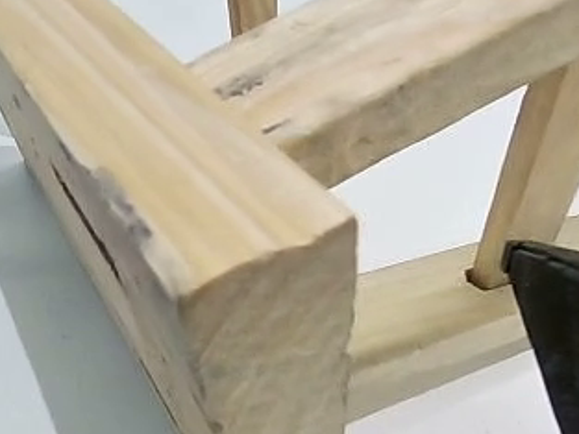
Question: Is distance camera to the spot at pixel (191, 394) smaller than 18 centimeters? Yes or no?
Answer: Yes

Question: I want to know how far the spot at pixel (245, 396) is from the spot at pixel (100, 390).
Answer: It's about 13.3 centimeters.

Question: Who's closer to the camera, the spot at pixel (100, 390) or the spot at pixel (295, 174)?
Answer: The spot at pixel (295, 174) is in front.

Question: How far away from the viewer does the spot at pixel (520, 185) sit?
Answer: 16.2 centimeters.

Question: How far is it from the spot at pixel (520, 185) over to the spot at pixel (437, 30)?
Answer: The distance is about 8.2 centimeters.

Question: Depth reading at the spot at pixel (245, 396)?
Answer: 8.1 centimeters or so.

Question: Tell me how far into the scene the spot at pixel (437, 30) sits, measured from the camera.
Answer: Depth: 9.4 centimeters.

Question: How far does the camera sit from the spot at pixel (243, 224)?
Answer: The depth is 6.6 centimeters.

